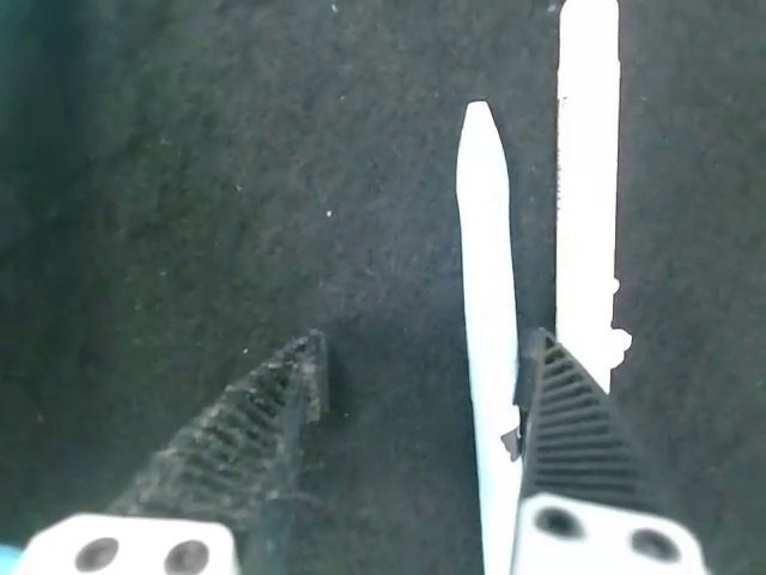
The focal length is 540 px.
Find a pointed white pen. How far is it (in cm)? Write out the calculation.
Position in the image: (482, 170)
Edges: (467, 339), (518, 336)
Span in pixels = √((518 − 467)² + (339 − 336)²) = 51 px
True span ≈ 1.2 cm
Distance from the camera = focal length × true span ÷ span in pixels = 540 × 1.2 ÷ 51 = 12.7 cm
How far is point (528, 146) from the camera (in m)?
0.128
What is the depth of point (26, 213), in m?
0.123
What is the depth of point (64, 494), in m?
0.133
